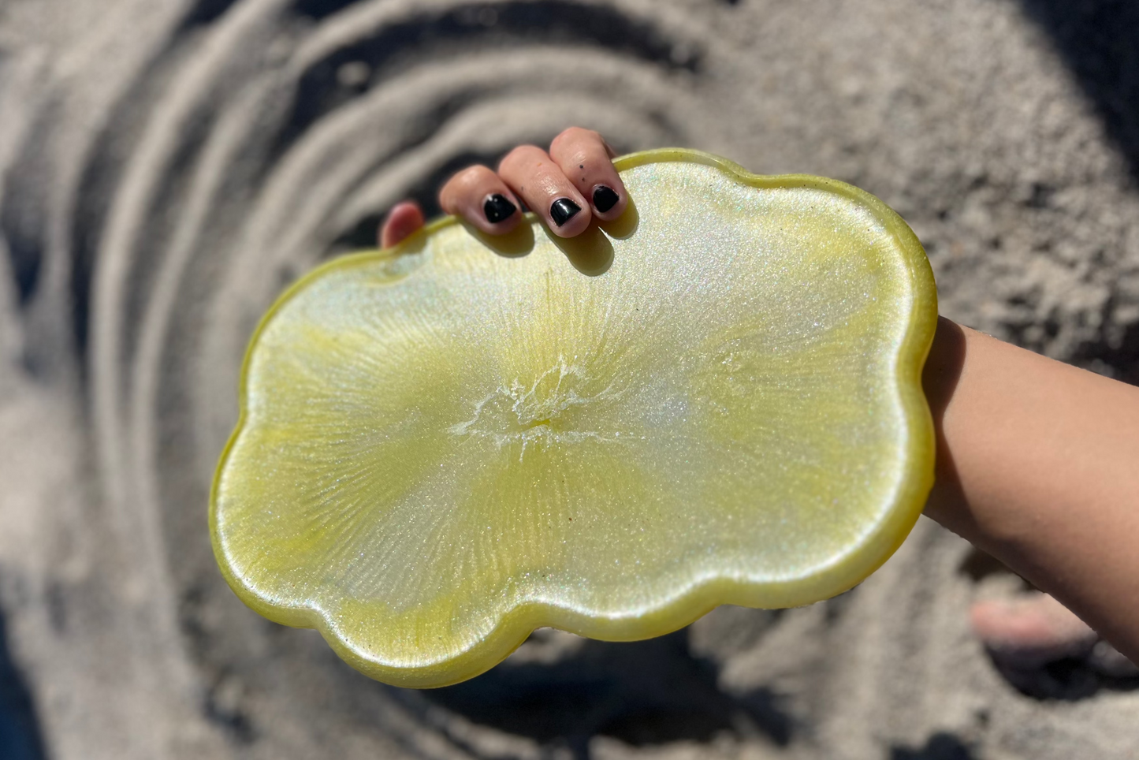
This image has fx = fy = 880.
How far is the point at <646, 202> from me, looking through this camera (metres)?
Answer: 0.269 metres
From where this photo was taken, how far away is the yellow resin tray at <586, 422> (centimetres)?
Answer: 25.2 centimetres
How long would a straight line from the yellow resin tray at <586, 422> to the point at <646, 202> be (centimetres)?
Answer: 7.2 centimetres
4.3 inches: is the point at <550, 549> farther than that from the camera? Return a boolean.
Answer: true
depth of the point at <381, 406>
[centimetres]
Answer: 27.2 centimetres
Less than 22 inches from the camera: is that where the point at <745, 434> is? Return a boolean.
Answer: true
